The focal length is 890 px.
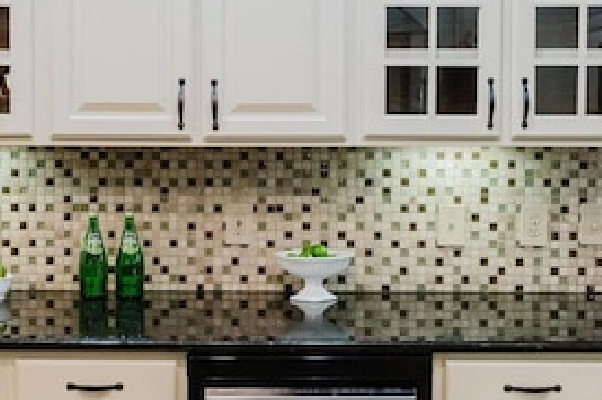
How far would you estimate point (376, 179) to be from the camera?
2.83m

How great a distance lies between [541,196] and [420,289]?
0.48m

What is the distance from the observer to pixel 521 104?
2.47 metres

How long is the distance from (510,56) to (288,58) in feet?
1.99

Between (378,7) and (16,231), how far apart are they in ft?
4.34

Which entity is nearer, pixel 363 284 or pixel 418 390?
pixel 418 390

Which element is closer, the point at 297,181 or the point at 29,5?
the point at 29,5

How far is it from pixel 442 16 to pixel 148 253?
1159 mm

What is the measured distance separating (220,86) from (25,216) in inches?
32.2

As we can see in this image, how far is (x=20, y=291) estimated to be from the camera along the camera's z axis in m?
2.76

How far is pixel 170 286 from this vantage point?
2.81 meters

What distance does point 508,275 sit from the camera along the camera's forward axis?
287 centimetres

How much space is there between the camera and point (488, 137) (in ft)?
8.16

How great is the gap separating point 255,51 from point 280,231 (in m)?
0.65

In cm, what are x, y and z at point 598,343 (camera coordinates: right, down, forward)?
(74, 36, 233)

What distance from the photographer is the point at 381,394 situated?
2266 millimetres

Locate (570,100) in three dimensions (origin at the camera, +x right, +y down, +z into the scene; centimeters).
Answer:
(74, -28, 250)

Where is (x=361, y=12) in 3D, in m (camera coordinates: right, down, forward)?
(0.16, -0.52, 2.43)

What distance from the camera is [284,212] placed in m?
2.82

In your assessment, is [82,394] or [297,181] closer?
[82,394]

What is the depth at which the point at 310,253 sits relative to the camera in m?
2.60
